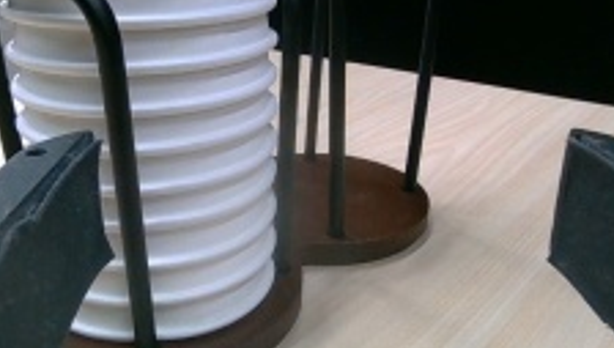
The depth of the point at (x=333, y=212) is 25.8 cm.
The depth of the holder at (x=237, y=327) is 20.1 cm.
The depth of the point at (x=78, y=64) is 15.4 cm.
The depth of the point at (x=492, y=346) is 21.6 cm.
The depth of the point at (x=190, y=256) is 18.2 cm.
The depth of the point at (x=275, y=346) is 21.0 cm.
